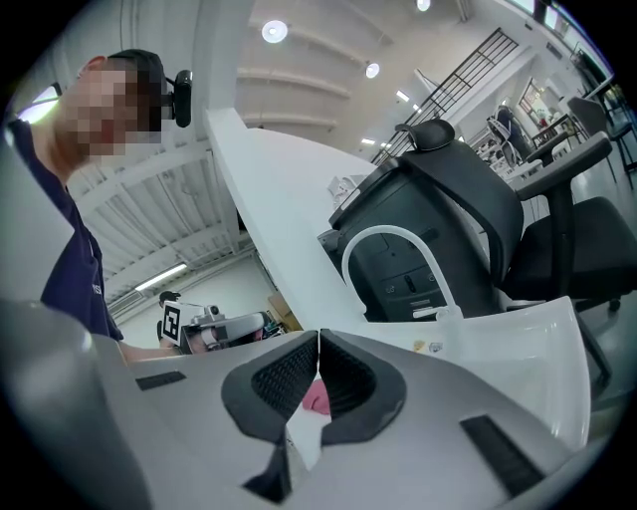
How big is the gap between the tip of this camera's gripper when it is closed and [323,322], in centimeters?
52.7

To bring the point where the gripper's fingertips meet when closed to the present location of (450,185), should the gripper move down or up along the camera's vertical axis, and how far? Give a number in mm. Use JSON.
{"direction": "up", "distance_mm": 275}

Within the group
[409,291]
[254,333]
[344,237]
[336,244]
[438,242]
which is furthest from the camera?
[336,244]

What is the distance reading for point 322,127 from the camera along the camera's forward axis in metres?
4.59

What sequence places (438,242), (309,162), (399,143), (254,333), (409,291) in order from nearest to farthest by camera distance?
(254,333)
(438,242)
(409,291)
(309,162)
(399,143)

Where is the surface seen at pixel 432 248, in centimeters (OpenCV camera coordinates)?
(41.5, -3.9, 47.8)

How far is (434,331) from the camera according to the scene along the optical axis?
1.064 ft

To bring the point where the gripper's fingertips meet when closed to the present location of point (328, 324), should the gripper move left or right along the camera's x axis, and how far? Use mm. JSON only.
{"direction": "right", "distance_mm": 47}

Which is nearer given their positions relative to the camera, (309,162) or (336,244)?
(336,244)

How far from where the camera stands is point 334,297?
2.114ft

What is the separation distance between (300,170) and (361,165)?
4.887ft

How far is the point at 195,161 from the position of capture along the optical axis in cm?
124.0

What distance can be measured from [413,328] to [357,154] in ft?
20.98

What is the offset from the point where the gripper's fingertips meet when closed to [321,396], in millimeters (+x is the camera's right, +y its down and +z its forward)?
(15, 340, 236)

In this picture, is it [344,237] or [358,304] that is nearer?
[358,304]

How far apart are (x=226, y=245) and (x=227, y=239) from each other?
1.211 ft

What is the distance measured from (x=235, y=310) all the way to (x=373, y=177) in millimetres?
3739

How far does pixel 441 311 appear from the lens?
0.791 ft

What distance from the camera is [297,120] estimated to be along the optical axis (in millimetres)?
3763

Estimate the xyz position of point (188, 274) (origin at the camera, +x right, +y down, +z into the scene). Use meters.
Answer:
(-3.285, 0.382, 3.094)

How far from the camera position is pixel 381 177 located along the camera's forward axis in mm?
500

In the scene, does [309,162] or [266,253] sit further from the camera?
[309,162]

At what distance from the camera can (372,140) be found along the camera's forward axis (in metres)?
4.47

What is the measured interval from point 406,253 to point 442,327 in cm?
37.2

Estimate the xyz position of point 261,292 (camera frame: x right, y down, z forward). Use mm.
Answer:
(-1411, 808, 3502)

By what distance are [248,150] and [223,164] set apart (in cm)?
16.5

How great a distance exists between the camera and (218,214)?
229.0cm
